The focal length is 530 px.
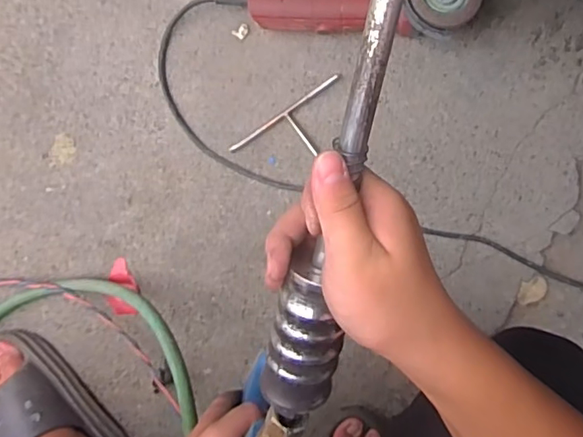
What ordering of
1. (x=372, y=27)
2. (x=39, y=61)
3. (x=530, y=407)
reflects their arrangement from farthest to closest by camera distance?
(x=39, y=61) > (x=530, y=407) > (x=372, y=27)

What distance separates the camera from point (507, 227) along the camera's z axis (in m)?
0.705

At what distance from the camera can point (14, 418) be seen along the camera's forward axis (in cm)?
71.6

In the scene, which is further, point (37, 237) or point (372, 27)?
point (37, 237)

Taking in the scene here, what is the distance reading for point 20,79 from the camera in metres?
0.755

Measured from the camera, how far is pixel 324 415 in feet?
2.437

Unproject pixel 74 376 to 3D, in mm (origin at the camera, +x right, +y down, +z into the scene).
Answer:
(-279, 202, 782)

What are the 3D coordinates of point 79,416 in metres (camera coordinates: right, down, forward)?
(-0.262, 0.247, 0.761)

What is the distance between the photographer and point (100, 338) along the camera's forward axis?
30.56 inches

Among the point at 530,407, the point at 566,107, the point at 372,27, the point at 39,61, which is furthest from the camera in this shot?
the point at 39,61

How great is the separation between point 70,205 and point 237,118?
0.837 ft

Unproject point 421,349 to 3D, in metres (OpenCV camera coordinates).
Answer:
(0.071, 0.069, 0.284)

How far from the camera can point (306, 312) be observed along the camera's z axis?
32.6 cm

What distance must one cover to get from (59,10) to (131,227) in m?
0.310

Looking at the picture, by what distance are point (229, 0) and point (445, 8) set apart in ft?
0.939

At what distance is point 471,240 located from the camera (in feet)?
2.336

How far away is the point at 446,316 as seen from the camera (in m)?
0.287

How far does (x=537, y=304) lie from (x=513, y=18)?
40.5 cm

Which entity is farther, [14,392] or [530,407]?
[14,392]

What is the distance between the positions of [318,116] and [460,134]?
199 mm

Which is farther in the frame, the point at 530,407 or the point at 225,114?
the point at 225,114

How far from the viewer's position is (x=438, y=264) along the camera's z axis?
2.370 feet

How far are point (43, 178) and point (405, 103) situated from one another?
1.648 feet
